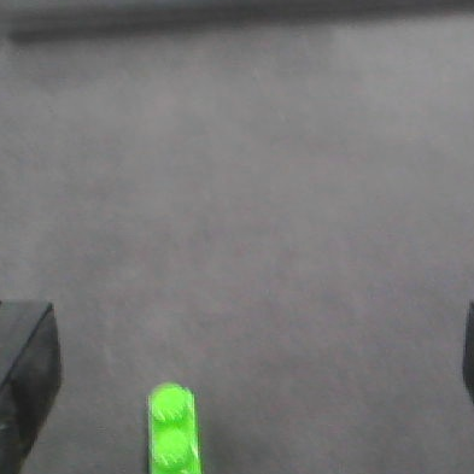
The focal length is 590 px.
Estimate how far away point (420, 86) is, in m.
0.85
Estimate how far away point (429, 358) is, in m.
0.49
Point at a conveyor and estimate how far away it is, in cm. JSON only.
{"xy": [282, 170], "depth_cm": 70.0}
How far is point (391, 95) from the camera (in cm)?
82.7
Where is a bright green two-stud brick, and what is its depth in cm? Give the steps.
Pixel: (175, 450)
Edges: (147, 432), (199, 432)
Apparent size = 199 - 147 = 52 px
Physical size ≈ 3.6 cm
Depth = focal length × physical size / apparent size = 590 × 3.6 / 52 = 40.8 cm
